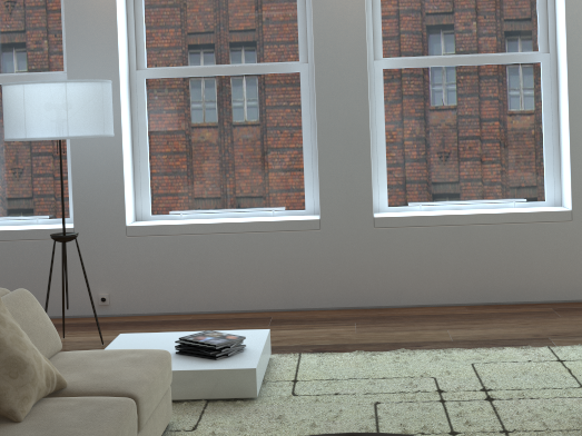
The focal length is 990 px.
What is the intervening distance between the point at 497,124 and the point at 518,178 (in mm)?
445

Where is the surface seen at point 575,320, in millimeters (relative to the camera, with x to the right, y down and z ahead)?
(1908, 686, 6655)

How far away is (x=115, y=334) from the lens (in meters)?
6.86

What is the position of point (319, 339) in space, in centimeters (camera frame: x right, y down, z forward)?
(19, 78, 643)

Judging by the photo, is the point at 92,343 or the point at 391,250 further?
the point at 391,250

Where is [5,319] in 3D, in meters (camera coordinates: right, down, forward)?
(-1.12, 0.39, 3.92)

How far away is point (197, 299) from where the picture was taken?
7427 mm

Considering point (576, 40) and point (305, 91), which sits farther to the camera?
point (305, 91)

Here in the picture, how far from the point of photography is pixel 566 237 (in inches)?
284

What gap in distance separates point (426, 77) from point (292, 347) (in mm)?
2475

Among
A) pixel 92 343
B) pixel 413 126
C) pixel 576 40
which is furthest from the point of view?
pixel 413 126

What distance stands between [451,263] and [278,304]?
1310mm

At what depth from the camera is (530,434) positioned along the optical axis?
14.4ft

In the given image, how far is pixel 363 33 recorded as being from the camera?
7147 millimetres

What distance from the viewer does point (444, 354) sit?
19.2ft

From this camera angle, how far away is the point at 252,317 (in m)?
7.23

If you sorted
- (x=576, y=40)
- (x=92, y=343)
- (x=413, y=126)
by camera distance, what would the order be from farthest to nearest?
(x=413, y=126) → (x=576, y=40) → (x=92, y=343)

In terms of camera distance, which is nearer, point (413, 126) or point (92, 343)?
point (92, 343)

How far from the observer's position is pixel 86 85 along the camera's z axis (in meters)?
6.17

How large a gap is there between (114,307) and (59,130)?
1818 mm

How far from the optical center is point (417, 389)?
5.14m

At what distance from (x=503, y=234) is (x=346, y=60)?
5.63ft

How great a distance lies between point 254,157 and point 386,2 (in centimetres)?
157
